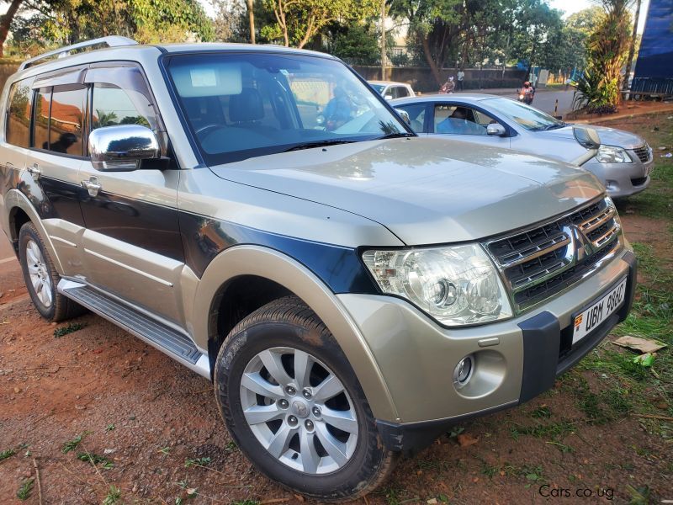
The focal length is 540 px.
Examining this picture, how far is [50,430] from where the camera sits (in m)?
2.89

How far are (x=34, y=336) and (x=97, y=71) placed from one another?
2.16m

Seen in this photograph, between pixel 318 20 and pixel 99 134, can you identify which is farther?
pixel 318 20

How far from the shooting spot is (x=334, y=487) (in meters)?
2.13

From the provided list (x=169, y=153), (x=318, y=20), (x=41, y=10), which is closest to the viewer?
(x=169, y=153)

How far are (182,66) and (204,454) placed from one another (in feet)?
6.39

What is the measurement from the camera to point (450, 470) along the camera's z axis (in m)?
2.42

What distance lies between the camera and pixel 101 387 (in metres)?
3.32

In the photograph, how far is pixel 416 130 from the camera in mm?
6895

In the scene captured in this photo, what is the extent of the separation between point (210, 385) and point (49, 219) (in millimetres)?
1599

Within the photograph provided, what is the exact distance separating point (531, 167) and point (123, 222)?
2.07m

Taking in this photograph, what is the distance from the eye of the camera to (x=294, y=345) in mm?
2061

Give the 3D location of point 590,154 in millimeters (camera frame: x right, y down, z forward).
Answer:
(2871, -1106, 6148)

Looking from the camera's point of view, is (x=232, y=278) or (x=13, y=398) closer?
(x=232, y=278)

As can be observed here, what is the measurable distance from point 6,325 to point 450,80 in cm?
2694

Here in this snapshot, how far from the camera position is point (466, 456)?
2.50m

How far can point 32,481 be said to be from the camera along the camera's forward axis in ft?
8.22

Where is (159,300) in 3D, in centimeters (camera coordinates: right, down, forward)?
(-91, 24, 279)

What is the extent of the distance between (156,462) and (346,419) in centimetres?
111

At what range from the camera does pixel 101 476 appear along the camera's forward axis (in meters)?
2.50

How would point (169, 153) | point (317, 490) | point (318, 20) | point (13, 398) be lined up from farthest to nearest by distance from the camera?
point (318, 20)
point (13, 398)
point (169, 153)
point (317, 490)

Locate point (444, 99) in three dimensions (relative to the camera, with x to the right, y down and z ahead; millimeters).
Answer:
(1364, -1926, 6875)

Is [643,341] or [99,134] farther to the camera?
[643,341]
